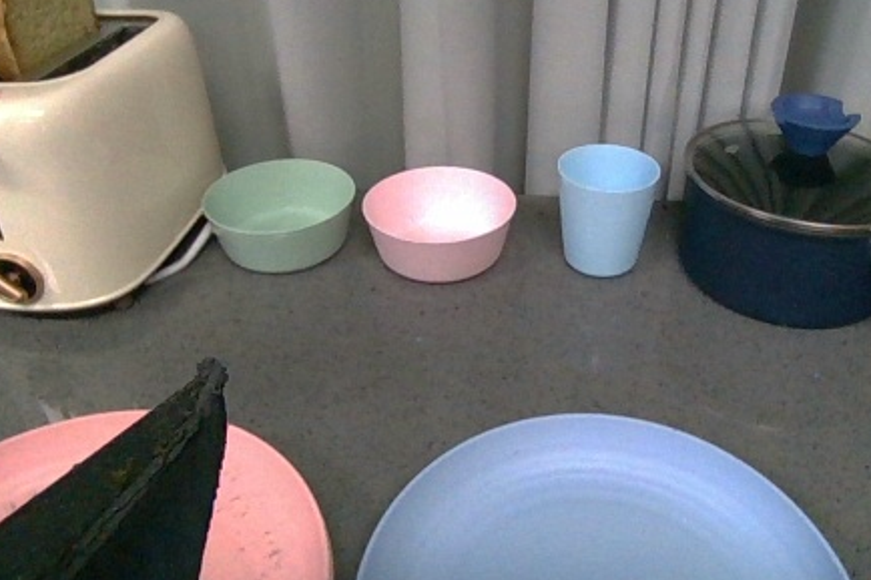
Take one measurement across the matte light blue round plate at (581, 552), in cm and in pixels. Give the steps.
Real size ≈ 21.3 cm
Opposite edges: (366, 553), (833, 553)
Apparent size = 833 - 366 = 467 px
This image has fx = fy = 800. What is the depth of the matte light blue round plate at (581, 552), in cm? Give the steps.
Distance = focal length * real size / apparent size = 800 * 21.3 / 467 = 36.5 cm
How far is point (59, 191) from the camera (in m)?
0.482
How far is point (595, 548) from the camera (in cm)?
38.8
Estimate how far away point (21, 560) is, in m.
0.067
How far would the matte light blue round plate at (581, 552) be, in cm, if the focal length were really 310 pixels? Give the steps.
Distance = focal length * real size / apparent size = 310 * 21.3 / 467 = 14.1 cm
